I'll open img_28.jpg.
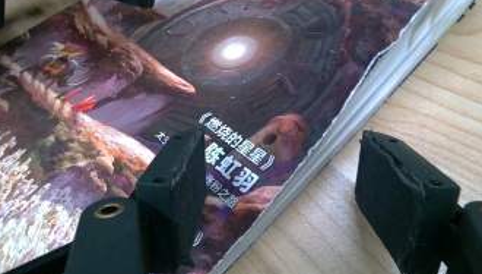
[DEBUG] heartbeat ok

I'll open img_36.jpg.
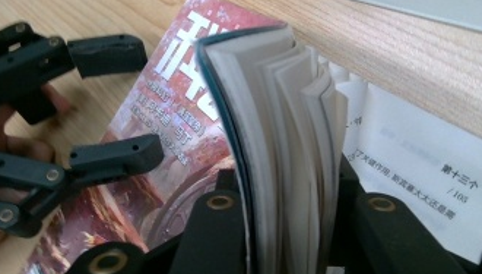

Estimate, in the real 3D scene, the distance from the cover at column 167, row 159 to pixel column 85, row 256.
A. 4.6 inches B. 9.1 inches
A. 4.6 inches
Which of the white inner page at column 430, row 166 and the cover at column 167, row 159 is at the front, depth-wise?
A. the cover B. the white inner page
B. the white inner page
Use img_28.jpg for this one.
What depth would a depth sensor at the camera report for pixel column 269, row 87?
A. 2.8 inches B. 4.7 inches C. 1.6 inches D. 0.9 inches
B. 4.7 inches
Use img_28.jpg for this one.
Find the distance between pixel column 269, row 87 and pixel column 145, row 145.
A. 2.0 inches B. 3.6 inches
A. 2.0 inches
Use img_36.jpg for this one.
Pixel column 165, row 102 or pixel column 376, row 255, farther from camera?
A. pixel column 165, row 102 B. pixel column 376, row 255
A. pixel column 165, row 102
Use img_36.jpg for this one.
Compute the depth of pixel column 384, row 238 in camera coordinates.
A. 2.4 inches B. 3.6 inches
A. 2.4 inches
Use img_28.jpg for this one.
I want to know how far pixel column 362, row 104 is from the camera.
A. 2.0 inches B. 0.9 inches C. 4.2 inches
C. 4.2 inches
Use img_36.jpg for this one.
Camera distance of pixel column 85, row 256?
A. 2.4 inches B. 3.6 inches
A. 2.4 inches
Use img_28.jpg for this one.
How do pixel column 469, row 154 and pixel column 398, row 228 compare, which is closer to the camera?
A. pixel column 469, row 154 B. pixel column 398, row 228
B. pixel column 398, row 228
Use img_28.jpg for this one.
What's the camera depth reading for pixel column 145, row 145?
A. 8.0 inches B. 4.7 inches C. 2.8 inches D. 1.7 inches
B. 4.7 inches
